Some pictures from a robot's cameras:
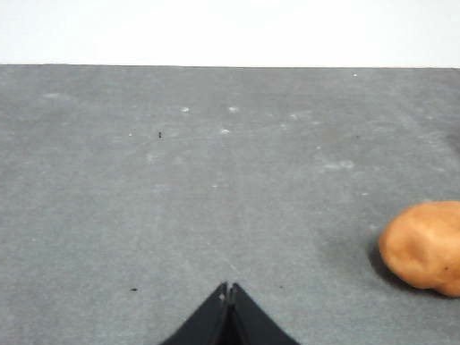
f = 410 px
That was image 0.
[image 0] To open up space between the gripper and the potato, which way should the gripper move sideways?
left
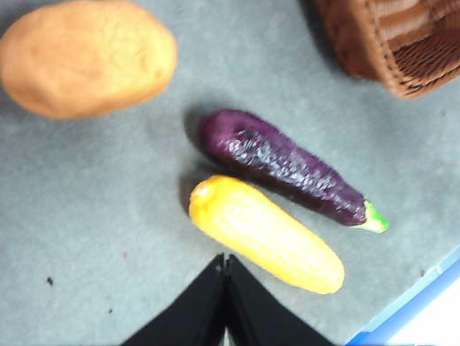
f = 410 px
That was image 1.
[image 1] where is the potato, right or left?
left
